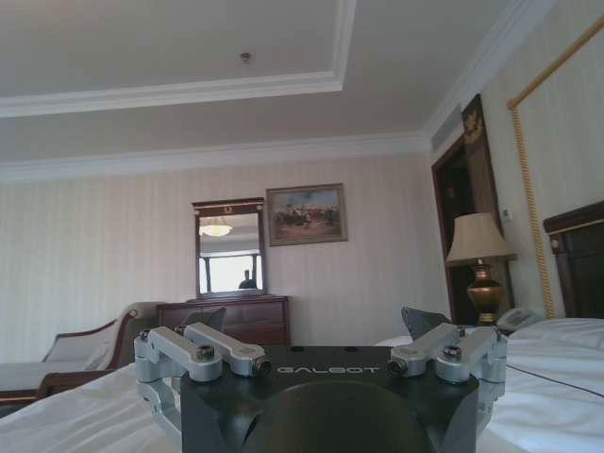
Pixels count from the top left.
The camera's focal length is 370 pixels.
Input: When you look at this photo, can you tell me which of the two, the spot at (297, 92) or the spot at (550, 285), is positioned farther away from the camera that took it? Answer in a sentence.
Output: In terms of distance to the camera, between the spot at (297, 92) and the spot at (550, 285) the larger belongs to the spot at (297, 92).
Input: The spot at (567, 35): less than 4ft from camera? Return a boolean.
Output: false
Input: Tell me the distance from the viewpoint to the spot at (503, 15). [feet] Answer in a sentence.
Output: From the viewpoint of this photo, the spot at (503, 15) is 7ft away.
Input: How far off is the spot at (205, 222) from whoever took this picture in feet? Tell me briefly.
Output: From the lens, the spot at (205, 222) is about 12ft away.
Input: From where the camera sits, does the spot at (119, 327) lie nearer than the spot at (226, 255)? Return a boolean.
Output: true
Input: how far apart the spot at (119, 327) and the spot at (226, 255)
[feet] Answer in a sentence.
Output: A string stretched from the spot at (119, 327) to the spot at (226, 255) would measure 4ft.
